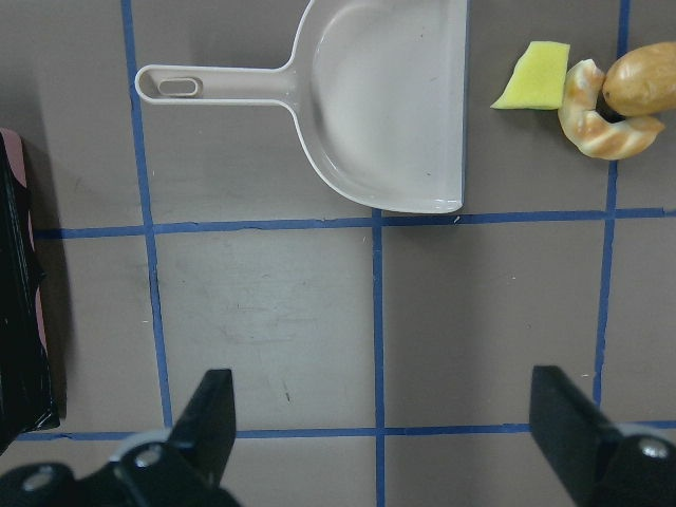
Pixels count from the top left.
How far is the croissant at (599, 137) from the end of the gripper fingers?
I'd put it at 0.407 metres.
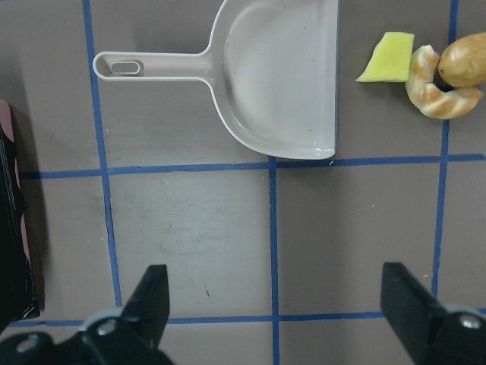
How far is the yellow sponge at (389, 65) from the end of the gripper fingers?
I'd put it at 0.372 metres.
